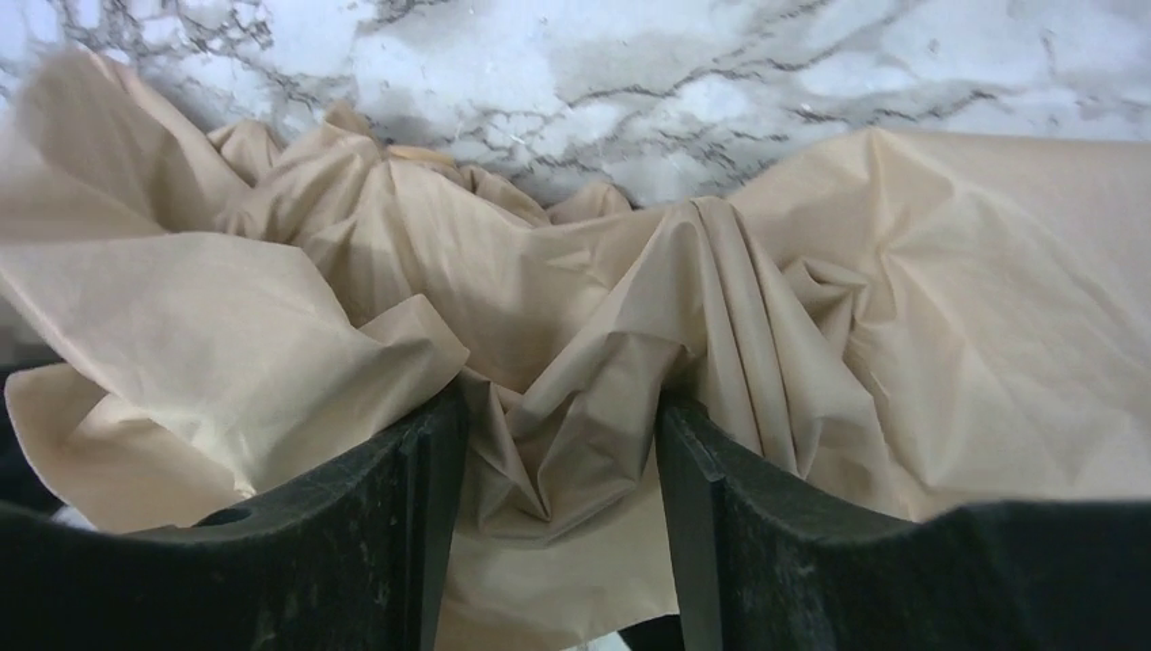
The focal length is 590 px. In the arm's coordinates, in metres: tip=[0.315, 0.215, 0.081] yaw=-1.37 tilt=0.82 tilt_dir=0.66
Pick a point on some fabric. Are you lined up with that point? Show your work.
Fabric: at (889, 305)
Spot straight below the gripper: (558, 403)
Gap right in the picture ≈ 0.074 m
Gap up in the picture ≈ 0.023 m
Picture right, in the arm's axes = (cos(yaw), sin(yaw)) = (cos(-1.37), sin(-1.37)) = (0.199, -0.980)
Picture up, in the arm's axes = (-sin(yaw), cos(yaw)) = (0.980, 0.199)
Move = gap right × picture right + gap up × picture up = 0.074 × (0.199, -0.980) + 0.023 × (0.980, 0.199) = (0.037, -0.068) m
New position = tip + move = (0.315, 0.215) + (0.037, -0.068) = (0.352, 0.147) m
Length of the move = √(0.037² + (-0.068)²) = 0.077 m
Lined up (within 0.02 m)? 0.077 ≥ 0.02, so no
